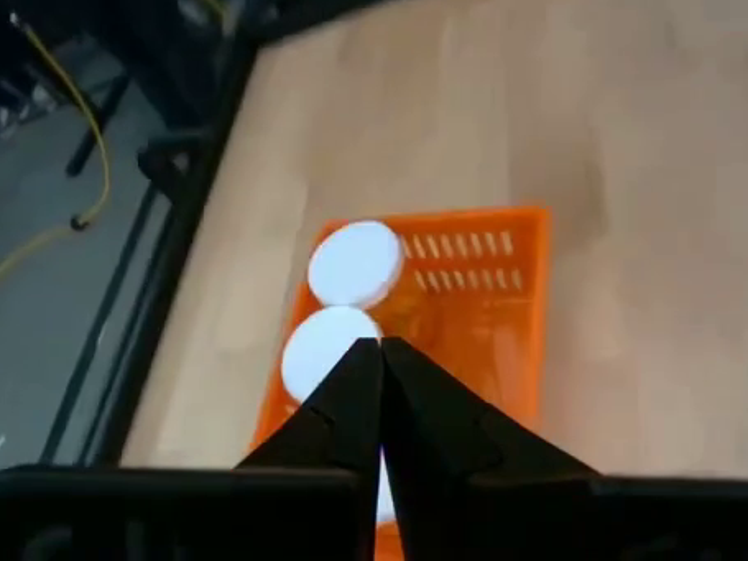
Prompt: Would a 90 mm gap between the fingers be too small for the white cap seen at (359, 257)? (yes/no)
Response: no

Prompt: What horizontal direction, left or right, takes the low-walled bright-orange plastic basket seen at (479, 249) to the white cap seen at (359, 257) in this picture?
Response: left

